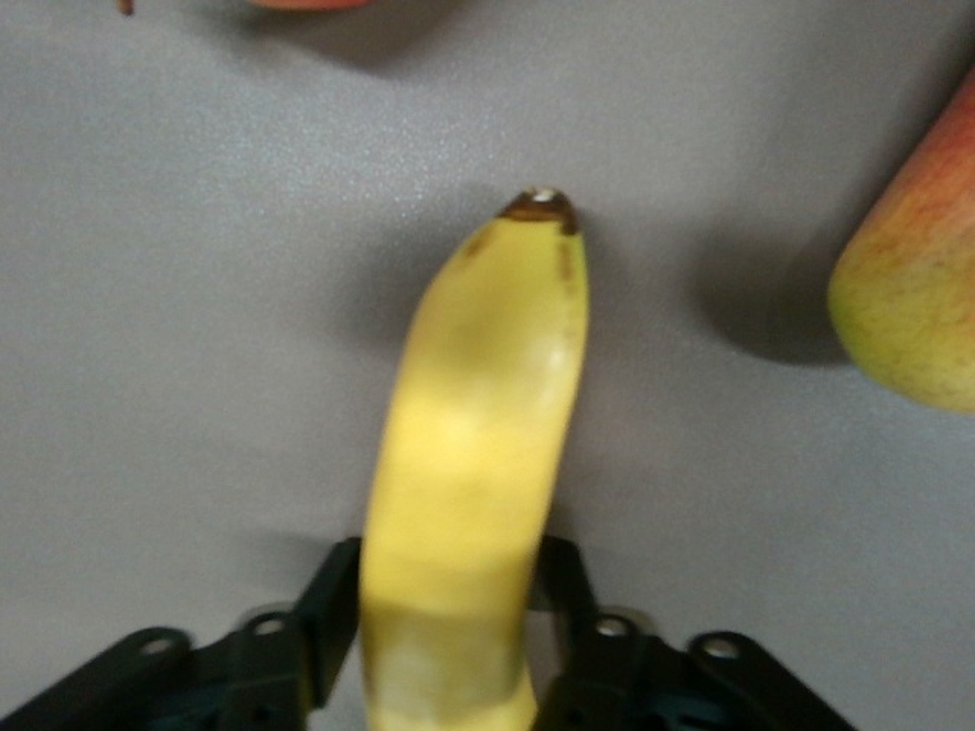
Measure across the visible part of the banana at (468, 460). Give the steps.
Real span ~ 3.8 cm
Endpoints: (382, 448), (555, 472)
Span in the image = sqrt((555 - 382)**2 + (472 - 448)**2) = 175 px
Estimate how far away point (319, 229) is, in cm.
14.0
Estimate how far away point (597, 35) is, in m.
0.13
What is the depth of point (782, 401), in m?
0.14
